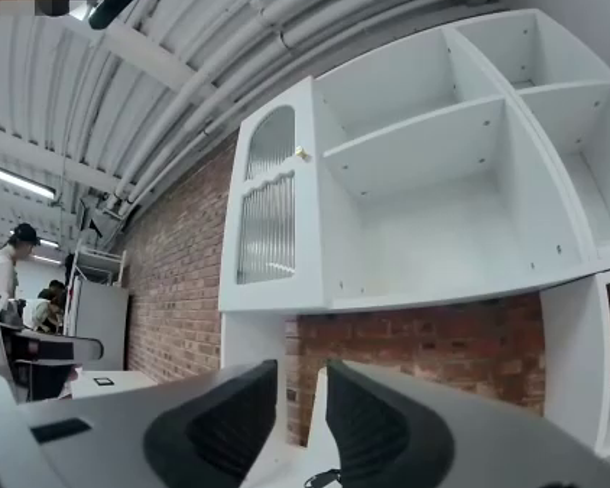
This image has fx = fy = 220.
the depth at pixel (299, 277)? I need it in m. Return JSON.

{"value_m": 0.39}

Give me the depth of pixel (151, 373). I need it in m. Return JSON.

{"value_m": 1.35}

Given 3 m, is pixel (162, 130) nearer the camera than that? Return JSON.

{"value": true}

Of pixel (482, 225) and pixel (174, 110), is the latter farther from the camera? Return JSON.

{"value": true}

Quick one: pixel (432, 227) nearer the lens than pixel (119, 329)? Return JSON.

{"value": true}

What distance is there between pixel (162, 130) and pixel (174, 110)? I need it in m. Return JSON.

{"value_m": 0.24}

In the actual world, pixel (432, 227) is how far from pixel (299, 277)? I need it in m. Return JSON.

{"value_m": 0.38}

